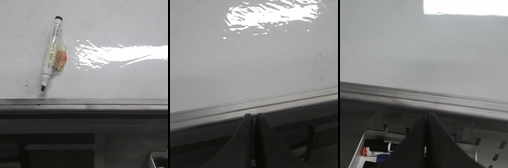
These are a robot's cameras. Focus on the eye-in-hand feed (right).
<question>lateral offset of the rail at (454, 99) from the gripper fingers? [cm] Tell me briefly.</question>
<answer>Roughly 3.2 cm right.</answer>
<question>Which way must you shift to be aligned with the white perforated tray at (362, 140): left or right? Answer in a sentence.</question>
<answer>The answer is left.</answer>
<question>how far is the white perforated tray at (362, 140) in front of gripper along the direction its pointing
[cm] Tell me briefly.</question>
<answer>16.0 cm from the fingertips.</answer>
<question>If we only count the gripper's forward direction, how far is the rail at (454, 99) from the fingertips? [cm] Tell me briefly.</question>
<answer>Around 7.9 cm to go.</answer>
